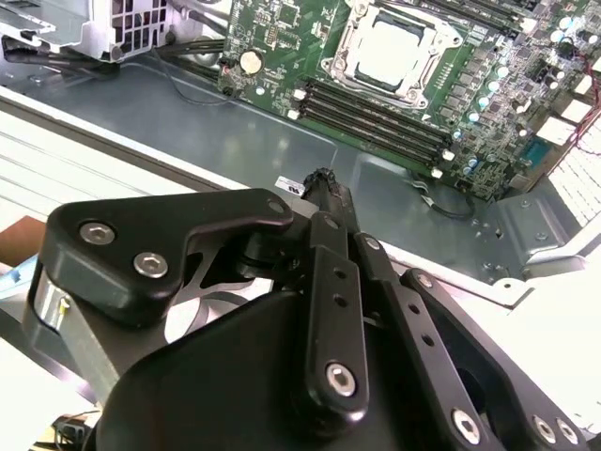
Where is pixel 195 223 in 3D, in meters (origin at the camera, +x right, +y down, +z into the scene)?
(-0.026, 0.000, 0.092)

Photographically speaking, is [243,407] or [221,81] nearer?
[243,407]

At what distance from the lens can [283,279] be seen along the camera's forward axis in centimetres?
11.2

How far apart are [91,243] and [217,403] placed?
3.9 centimetres

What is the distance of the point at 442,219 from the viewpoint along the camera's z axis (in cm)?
33.0

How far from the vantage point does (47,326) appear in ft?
0.266

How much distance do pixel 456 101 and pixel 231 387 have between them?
1.092ft

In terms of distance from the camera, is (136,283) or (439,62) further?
(439,62)

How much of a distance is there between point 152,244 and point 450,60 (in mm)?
320

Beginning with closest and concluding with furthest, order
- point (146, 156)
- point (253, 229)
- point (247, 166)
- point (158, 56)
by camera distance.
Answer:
1. point (253, 229)
2. point (146, 156)
3. point (247, 166)
4. point (158, 56)

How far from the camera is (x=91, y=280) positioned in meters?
0.070

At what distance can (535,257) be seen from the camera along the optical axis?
0.251 meters

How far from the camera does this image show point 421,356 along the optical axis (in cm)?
7.7

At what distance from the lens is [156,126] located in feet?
0.991

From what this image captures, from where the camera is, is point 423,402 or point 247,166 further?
point 247,166

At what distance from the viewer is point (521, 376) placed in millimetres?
91

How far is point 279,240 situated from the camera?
0.111 m

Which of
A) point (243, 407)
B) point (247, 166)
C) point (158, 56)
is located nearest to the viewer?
point (243, 407)

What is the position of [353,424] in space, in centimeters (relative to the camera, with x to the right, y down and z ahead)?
(0.9, 3.3, 6.1)

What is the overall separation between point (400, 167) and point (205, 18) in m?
0.241

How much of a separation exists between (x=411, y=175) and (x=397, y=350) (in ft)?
1.041

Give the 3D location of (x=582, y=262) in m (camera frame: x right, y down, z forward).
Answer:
(0.183, 0.026, 0.237)

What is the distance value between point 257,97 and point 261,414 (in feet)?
1.155
